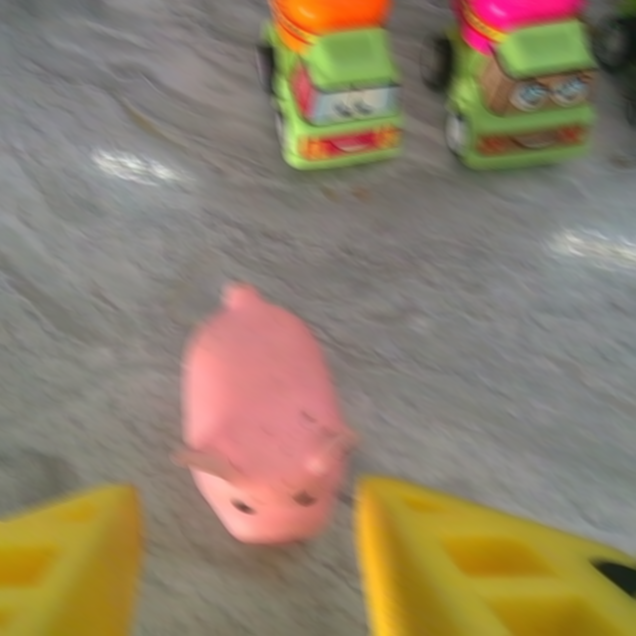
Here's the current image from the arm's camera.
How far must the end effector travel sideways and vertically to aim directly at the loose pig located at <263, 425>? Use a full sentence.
Pointing the fingers straight at the loose pig located at <263, 425> calls for a shift of 0.3 centimeters to the right and 0.8 centimeters up.
